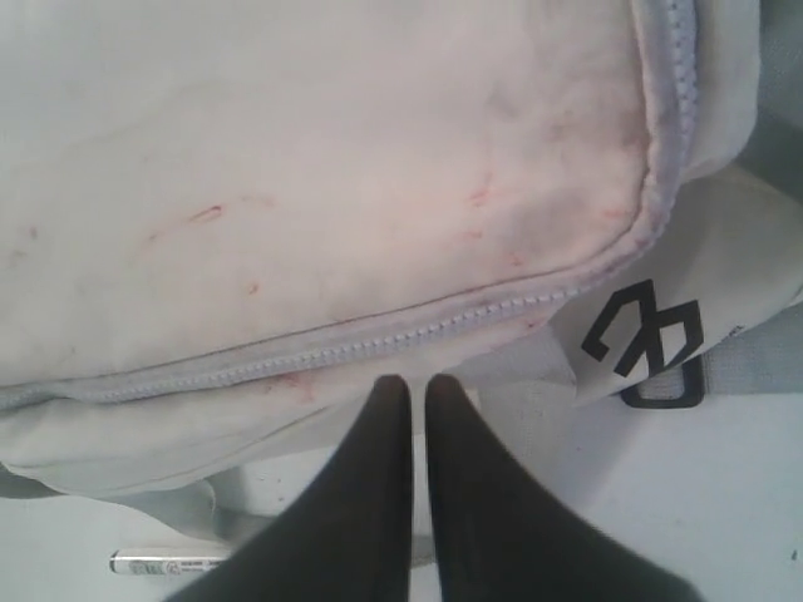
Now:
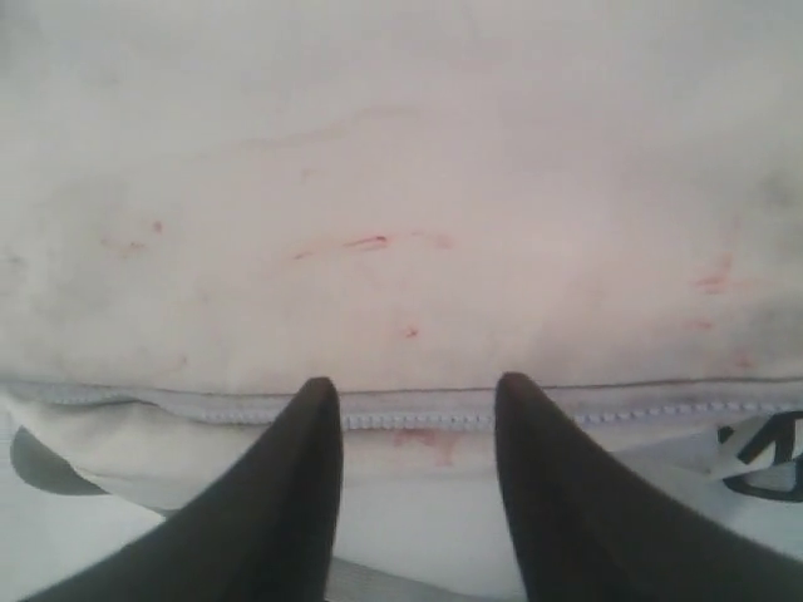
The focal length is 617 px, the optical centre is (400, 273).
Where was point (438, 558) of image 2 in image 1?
hidden
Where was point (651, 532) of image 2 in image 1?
on the gripper
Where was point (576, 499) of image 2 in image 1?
on the gripper
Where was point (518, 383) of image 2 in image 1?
on the gripper
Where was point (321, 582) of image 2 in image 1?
on the gripper
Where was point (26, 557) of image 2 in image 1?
[35, 576]
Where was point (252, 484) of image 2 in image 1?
on the gripper
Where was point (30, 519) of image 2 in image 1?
[33, 540]
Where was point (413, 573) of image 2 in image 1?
hidden
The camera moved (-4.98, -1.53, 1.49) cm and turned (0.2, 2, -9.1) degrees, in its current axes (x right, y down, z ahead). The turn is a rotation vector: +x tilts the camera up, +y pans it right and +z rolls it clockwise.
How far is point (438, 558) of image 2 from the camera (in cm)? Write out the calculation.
Same point in image 1: hidden, so can't triangulate
Estimated depth ≈ 28.1 cm
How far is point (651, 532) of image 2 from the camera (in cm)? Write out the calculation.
Same point in image 1: it moves with the camera, so can't triangulate
Estimated depth ≈ 6.7 cm
